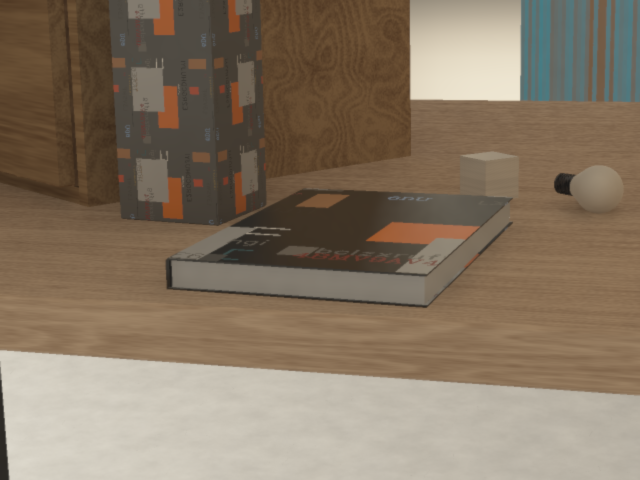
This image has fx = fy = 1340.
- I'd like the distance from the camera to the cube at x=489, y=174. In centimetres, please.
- 88.4 centimetres.
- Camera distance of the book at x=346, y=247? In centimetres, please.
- 69.3 centimetres.
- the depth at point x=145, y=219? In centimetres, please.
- 85.3 centimetres.
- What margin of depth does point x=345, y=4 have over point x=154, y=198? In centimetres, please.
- 16.9 centimetres.
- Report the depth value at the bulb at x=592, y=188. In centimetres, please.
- 82.8 centimetres.
